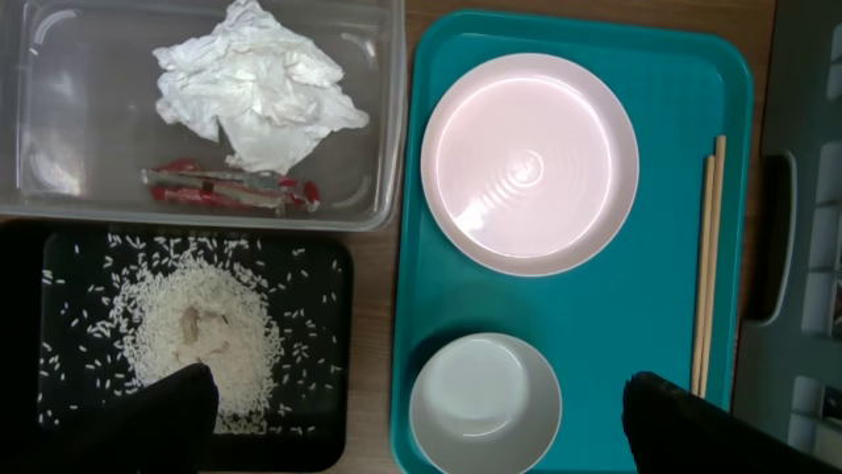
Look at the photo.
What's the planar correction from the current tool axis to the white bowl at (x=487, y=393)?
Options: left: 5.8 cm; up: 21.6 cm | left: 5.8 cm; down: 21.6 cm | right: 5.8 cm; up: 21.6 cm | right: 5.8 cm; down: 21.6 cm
right: 5.8 cm; down: 21.6 cm
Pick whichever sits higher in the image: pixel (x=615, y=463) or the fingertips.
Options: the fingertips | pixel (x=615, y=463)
the fingertips
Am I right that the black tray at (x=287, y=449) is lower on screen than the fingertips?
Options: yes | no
yes
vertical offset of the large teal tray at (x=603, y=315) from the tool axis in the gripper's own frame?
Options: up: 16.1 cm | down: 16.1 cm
down: 16.1 cm
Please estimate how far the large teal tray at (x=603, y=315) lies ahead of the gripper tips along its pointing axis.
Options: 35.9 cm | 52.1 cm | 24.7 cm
24.7 cm
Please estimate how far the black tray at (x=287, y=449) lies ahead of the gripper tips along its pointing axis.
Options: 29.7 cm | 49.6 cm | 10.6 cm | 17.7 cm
17.7 cm
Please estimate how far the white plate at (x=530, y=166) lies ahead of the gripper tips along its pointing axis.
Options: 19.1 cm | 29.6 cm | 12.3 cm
29.6 cm
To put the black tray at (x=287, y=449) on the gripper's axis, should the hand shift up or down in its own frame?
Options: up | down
down
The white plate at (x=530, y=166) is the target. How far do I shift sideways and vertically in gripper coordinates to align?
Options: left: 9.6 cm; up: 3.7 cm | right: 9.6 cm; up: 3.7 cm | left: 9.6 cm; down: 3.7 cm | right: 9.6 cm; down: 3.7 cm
right: 9.6 cm; down: 3.7 cm
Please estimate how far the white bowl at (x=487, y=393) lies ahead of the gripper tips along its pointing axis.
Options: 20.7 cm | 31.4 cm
20.7 cm
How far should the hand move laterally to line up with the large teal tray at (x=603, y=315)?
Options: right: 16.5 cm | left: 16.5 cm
right: 16.5 cm
